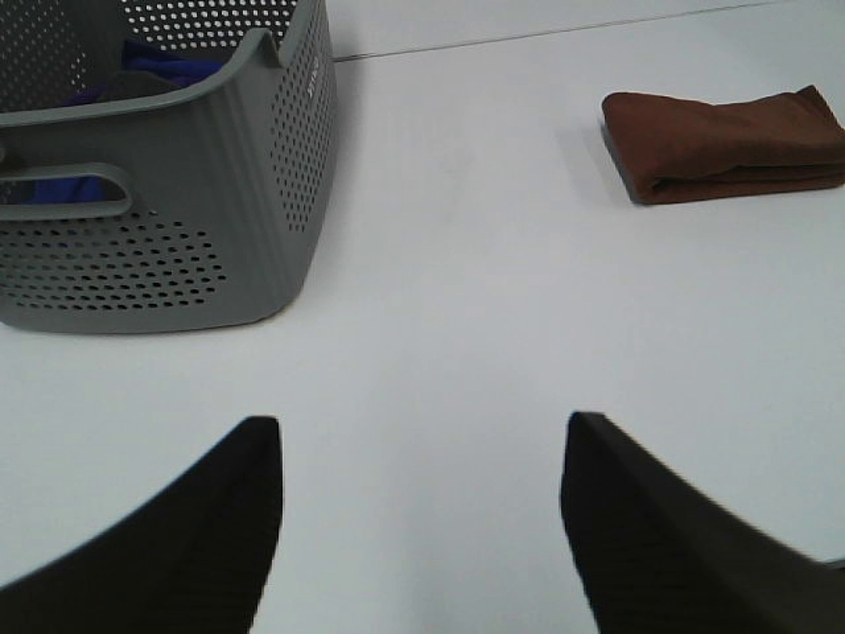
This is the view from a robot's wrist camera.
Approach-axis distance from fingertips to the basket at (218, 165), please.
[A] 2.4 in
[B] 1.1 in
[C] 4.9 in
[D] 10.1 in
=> D
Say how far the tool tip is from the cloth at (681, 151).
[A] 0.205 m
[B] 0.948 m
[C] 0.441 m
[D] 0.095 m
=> C
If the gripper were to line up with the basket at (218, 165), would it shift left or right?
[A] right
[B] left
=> B
